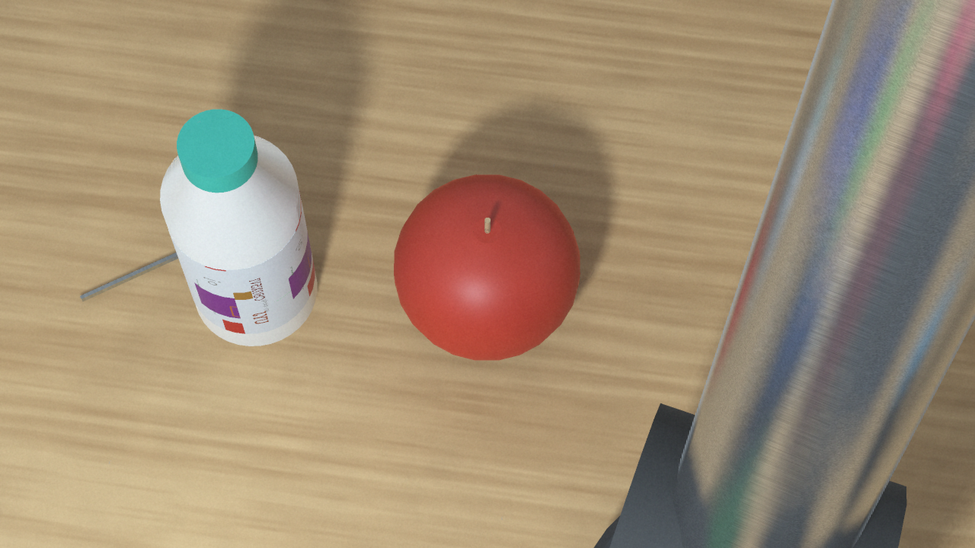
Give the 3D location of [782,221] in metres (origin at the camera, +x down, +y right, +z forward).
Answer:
(-0.014, 0.079, 0.490)

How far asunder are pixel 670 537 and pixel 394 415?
0.707 ft

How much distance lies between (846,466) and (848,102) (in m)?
0.149

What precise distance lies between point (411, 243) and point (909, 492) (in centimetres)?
24.3

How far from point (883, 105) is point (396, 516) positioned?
0.416m

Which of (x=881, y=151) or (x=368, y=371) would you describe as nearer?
(x=881, y=151)

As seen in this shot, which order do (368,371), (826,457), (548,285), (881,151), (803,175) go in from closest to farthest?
(881,151) → (803,175) → (826,457) → (548,285) → (368,371)

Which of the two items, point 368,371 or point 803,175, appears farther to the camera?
point 368,371

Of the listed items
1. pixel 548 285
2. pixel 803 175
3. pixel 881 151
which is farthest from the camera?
pixel 548 285

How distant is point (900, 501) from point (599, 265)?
239 millimetres

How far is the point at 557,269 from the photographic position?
0.774 m

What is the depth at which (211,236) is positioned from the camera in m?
0.731

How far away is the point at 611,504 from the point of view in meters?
0.798

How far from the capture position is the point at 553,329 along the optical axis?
79.3cm

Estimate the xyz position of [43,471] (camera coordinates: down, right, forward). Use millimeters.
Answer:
(86, -194, 802)

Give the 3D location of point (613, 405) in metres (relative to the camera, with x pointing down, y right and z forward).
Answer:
(0.058, 0.056, 0.816)

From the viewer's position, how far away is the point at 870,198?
451 mm

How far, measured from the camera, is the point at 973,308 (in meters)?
0.494

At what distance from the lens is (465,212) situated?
2.535 feet

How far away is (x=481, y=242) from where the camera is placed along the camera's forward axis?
2.511 ft

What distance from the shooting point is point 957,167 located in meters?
0.432

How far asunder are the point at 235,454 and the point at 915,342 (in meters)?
0.390
